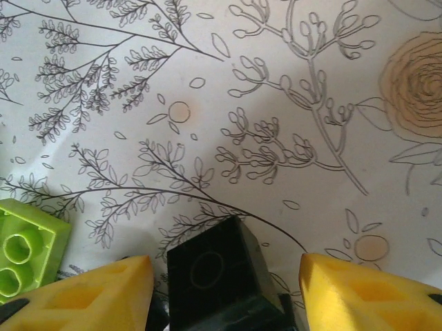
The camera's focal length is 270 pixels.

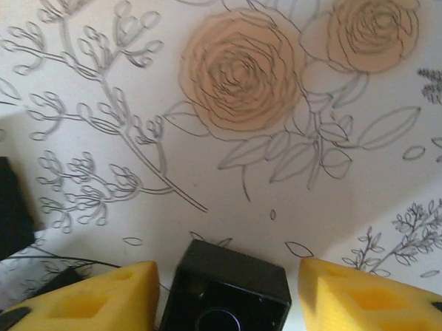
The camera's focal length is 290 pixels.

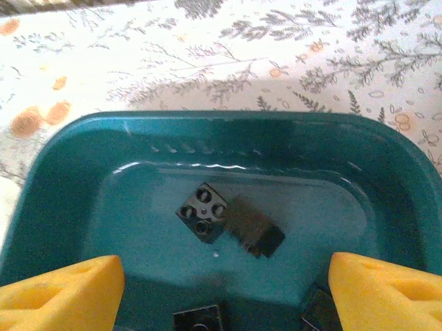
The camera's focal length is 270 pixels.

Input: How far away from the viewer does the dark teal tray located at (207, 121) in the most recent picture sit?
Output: about 16.4 cm
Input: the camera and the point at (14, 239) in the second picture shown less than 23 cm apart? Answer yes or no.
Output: yes
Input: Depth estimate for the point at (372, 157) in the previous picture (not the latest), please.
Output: about 9.0 cm
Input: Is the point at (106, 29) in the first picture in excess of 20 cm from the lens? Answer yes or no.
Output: no
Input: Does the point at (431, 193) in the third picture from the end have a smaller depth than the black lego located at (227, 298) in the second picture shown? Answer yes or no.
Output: no
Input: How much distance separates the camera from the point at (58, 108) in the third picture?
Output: about 28.5 cm
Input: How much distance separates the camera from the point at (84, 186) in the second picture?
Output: about 10.2 cm
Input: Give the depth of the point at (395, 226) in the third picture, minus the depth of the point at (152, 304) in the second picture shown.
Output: 6.8 cm
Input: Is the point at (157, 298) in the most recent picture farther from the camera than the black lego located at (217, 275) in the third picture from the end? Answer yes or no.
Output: yes
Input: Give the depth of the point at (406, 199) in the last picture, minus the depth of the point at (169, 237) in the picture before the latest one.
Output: 4.0 cm
